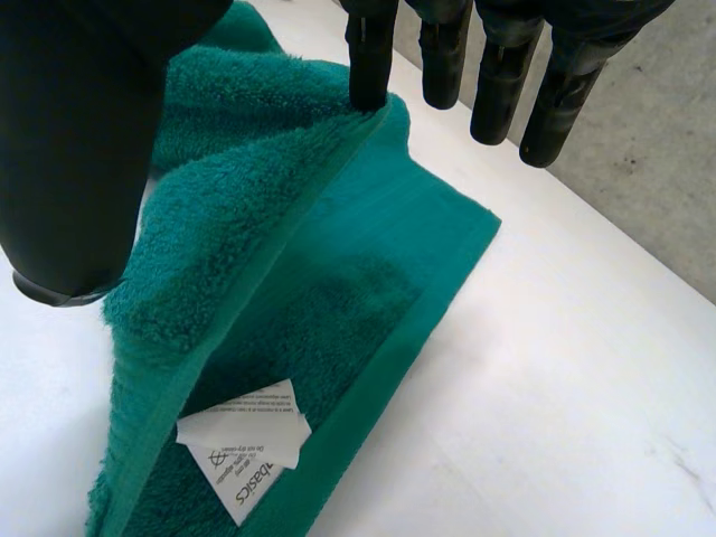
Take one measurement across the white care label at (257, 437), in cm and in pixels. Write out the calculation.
Physical size: about 4.6 cm
Edge pixels: (204, 475), (298, 408)
Apparent size = sqrt((298 - 204)^2 + (475 - 408)^2) = 115 px
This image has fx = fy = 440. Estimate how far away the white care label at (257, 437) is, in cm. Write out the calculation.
Depth = focal length * physical size / apparent size = 440 * 4.6 / 115 = 17.6 cm
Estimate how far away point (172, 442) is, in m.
0.159
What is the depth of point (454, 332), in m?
0.276
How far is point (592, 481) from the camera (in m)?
0.238
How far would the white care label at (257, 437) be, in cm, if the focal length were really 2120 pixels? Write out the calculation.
Depth = focal length * physical size / apparent size = 2120 * 4.6 / 115 = 84.8 cm
